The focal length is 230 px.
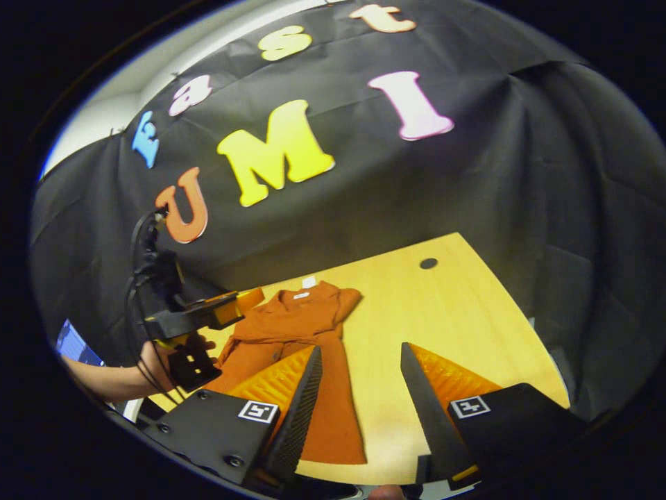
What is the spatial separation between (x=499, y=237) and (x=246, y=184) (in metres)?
0.924

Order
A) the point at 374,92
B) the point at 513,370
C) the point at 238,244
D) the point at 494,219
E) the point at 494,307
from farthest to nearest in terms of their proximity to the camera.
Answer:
the point at 238,244
the point at 494,219
the point at 374,92
the point at 494,307
the point at 513,370

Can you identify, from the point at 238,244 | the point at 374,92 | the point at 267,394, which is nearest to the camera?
the point at 267,394

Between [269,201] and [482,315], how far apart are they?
0.705 m

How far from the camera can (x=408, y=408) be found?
24.8 centimetres

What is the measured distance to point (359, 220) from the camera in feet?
2.302

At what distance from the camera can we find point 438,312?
0.411 m

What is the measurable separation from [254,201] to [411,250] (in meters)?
0.566

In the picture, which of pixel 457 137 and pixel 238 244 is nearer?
pixel 457 137

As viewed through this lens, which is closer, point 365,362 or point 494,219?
point 365,362

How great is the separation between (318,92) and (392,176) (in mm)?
405

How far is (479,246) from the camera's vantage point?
0.672 metres

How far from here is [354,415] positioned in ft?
0.889

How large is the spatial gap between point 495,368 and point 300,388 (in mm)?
337

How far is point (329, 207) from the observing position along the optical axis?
0.688 m

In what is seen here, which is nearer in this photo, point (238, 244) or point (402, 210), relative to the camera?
point (402, 210)

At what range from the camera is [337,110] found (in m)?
0.556

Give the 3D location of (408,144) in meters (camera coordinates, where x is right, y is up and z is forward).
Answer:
(0.213, 0.359, 0.562)

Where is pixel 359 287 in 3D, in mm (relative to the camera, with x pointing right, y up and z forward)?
(76, -124, 627)

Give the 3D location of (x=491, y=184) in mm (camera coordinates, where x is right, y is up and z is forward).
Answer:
(516, 255, 568)

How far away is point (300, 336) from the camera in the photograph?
501mm

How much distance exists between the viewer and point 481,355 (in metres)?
0.271

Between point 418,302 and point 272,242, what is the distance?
545 mm
